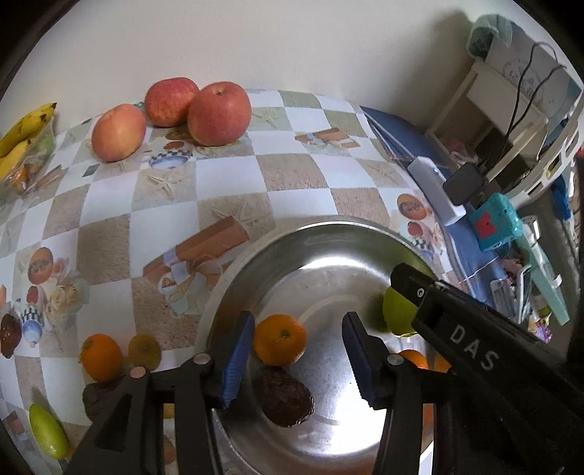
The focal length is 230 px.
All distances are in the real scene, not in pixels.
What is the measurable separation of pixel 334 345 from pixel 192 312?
0.114m

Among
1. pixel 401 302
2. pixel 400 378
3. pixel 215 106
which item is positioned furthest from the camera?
pixel 215 106

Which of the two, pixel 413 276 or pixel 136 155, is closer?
pixel 413 276

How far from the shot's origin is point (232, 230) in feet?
0.597

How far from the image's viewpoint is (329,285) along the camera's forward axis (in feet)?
0.622

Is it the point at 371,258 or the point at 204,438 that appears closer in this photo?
the point at 204,438

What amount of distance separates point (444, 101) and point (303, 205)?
0.545 metres

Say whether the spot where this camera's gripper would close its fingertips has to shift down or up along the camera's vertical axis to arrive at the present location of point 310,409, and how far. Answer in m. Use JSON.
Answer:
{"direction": "down", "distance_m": 0.064}

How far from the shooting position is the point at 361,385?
7.8cm

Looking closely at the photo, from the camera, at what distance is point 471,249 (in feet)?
0.895

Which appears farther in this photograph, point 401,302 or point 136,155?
point 136,155

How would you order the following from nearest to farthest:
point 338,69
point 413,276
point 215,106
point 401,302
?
point 413,276
point 401,302
point 215,106
point 338,69

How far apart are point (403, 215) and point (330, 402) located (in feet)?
0.703

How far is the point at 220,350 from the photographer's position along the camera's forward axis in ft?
0.279

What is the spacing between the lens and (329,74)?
0.306 metres

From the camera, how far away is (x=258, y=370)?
0.145 metres

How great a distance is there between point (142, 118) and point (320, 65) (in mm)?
303

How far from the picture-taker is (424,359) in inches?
5.85

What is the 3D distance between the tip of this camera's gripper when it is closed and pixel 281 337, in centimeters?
1.9

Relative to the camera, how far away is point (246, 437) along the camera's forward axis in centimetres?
10.8

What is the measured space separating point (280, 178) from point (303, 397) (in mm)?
195

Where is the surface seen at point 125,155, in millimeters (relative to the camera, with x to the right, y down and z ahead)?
(-196, -116, 183)

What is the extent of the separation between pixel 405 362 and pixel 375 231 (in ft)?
0.449

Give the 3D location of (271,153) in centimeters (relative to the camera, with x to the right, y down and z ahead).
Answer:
(-2.8, -11.8, 23.6)

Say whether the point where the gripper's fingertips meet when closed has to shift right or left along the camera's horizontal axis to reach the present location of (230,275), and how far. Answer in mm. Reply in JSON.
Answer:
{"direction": "left", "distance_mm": 41}

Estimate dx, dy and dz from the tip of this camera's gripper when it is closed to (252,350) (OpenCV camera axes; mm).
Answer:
(-31, 33, 19)

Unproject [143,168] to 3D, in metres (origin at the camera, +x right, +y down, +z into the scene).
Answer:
(-0.163, -0.095, 0.187)
